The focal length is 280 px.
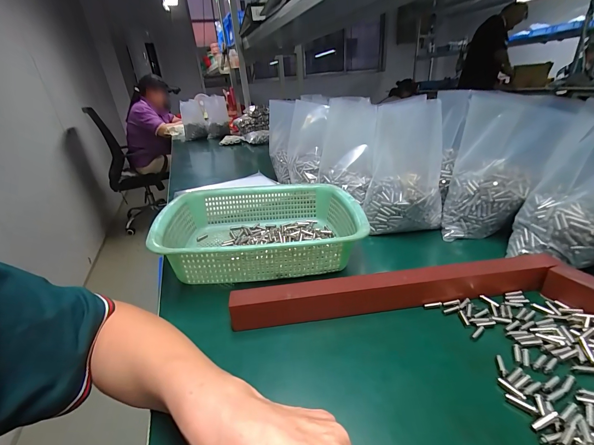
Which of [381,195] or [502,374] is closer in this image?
[502,374]

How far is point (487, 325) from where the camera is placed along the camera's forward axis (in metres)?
0.304

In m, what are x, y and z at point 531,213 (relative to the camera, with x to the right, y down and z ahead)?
(0.324, -0.012, 0.386)

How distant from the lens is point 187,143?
157.8 cm

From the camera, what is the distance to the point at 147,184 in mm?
2163

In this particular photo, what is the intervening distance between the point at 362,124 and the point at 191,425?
1.737 ft

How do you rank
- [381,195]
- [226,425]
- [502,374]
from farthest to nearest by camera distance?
[381,195] > [502,374] > [226,425]

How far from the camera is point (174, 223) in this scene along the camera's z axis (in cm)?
42.6

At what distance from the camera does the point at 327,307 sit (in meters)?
0.319

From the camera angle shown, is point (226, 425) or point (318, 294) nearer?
point (226, 425)

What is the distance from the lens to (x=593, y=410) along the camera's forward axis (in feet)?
0.717

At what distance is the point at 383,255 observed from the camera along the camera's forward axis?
53.4 cm

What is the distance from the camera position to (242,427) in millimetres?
166

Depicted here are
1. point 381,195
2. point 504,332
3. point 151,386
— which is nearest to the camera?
point 151,386

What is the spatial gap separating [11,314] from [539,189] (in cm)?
58.6

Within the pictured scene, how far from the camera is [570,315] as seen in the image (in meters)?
0.301

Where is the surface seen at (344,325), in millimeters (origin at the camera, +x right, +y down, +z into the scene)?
(55, 118, 321)

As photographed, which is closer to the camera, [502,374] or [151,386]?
[151,386]

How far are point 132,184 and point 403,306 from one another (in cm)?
225.9

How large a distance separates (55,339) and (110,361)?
0.043 m

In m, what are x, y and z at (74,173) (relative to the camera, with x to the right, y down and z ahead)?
(-1.616, -0.354, 2.037)

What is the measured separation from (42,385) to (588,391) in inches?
17.01

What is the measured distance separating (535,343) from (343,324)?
0.189 meters
